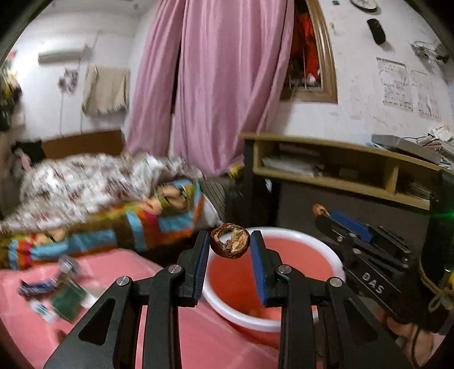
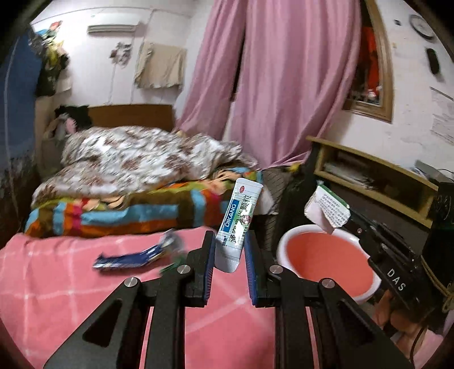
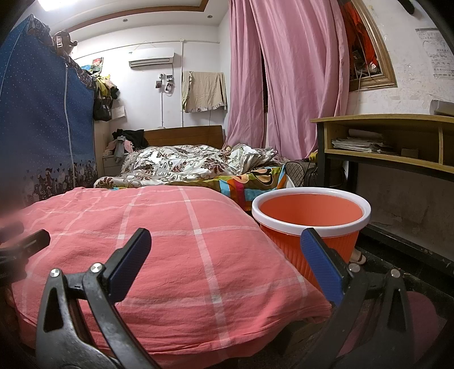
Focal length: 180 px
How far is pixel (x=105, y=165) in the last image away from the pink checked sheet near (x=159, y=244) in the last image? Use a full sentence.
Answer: Pixel (x=105, y=165) in the last image and the pink checked sheet near (x=159, y=244) in the last image sit about 242.8 cm from each other.
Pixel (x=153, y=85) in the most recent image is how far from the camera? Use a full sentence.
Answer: In camera coordinates, pixel (x=153, y=85) in the most recent image has a depth of 247.0 cm.
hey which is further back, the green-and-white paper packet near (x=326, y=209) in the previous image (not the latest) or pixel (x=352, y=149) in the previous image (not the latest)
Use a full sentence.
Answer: As for the green-and-white paper packet near (x=326, y=209) in the previous image (not the latest) and pixel (x=352, y=149) in the previous image (not the latest), the farther away is pixel (x=352, y=149) in the previous image (not the latest).
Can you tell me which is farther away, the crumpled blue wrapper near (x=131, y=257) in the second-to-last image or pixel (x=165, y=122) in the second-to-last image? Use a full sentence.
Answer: Between pixel (x=165, y=122) in the second-to-last image and the crumpled blue wrapper near (x=131, y=257) in the second-to-last image, the one that lies farther from the camera is pixel (x=165, y=122) in the second-to-last image.
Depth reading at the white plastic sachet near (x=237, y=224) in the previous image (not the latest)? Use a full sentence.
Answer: The image puts the white plastic sachet near (x=237, y=224) in the previous image (not the latest) at a depth of 13.0 cm.
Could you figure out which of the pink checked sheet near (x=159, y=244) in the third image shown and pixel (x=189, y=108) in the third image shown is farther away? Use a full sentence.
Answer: Measured from the camera, the farther of the pink checked sheet near (x=159, y=244) in the third image shown and pixel (x=189, y=108) in the third image shown is pixel (x=189, y=108) in the third image shown.
